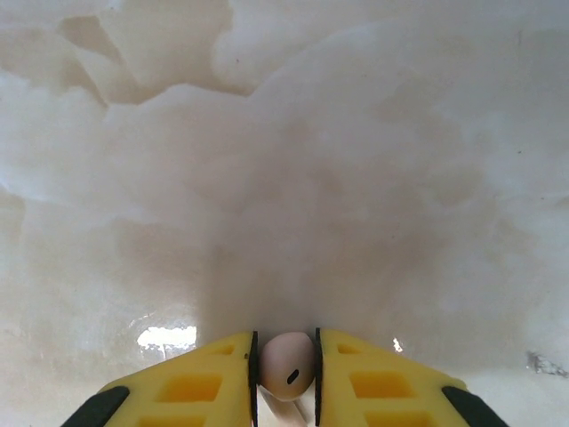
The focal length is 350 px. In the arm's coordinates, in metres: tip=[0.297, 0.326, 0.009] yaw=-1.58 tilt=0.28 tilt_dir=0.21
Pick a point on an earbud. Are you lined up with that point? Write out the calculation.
Earbud: at (287, 360)
Going straight down, the gripper lands at: (287, 349)
Offset right in the image ≈ 0.000 m
Offset up in the image ≈ 0.001 m
Image right, in the arm's axes = (cos(yaw), sin(yaw)) = (cos(-1.58), sin(-1.58)) = (-0.009, -1.000)
Image up, in the arm's axes = (-sin(yaw), cos(yaw)) = (1.000, -0.009)
Move = offset right × image right + offset up × image up = 0.000 × (-0.009, -1.000) + 0.001 × (1.000, -0.009) = (0.001, 0.000) m
New position = tip + move = (0.297, 0.326) + (0.001, 0.000) = (0.298, 0.326) m
Length of the move = √(0.001² + 0.000²) = 0.001 m
Lined up (within 0.02 m)? 0.001 < 0.02, so yes
